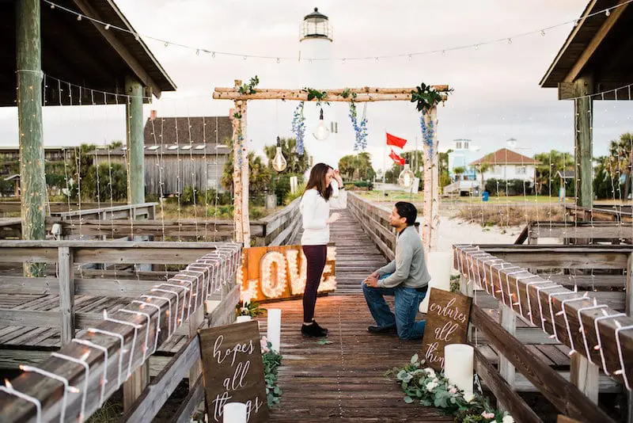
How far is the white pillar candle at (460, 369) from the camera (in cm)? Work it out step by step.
Opposite edges: (465, 344), (465, 394)
Physical size ≈ 33.8 cm
Apparent size = 394 − 344 = 50 px
Focal length ≈ 560 px
Depth = focal length × physical size / apparent size = 560 × 33.8 / 50 = 378.6 cm
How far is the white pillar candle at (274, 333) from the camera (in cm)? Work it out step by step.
Opposite edges: (274, 308), (273, 350)
Physical size ≈ 36.5 cm
Apparent size = √((274 − 273)² + (350 − 308)²) = 42 px
Depth = focal length × physical size / apparent size = 560 × 36.5 / 42 = 486.7 cm
